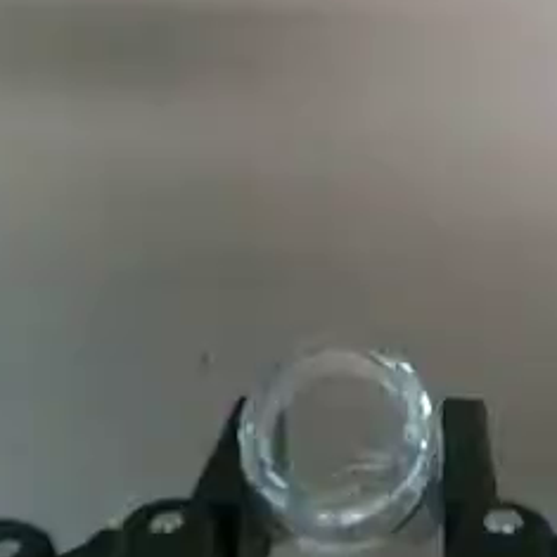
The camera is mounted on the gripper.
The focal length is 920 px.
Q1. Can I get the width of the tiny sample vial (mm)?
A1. Somewhere near 28 millimetres.

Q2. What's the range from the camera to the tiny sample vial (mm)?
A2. I'd say 130 millimetres.

